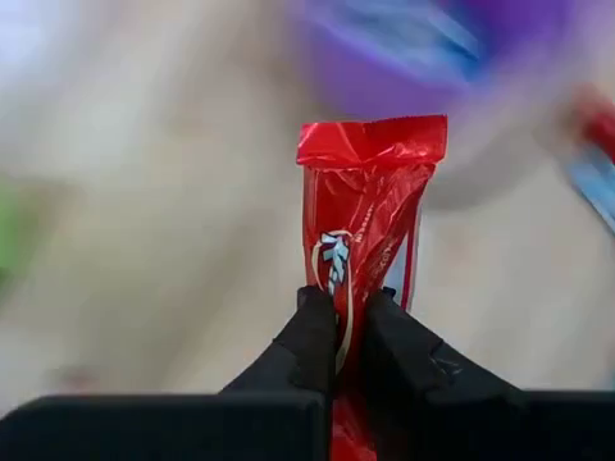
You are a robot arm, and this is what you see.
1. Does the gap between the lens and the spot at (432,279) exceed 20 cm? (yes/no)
Yes.
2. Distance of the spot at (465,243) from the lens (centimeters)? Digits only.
31.4
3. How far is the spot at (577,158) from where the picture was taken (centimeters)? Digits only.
32.0
